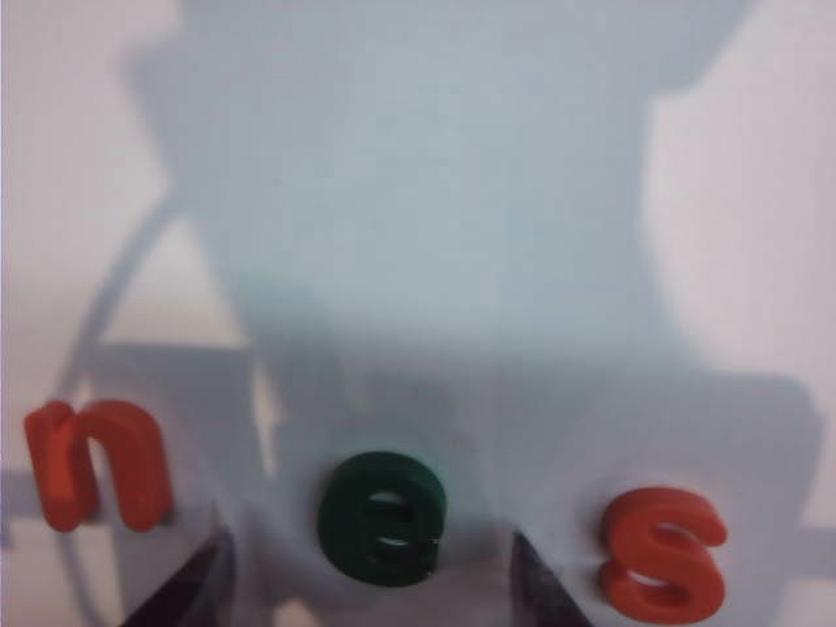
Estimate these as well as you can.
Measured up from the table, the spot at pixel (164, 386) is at zero centimetres.
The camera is nine centimetres above the table.
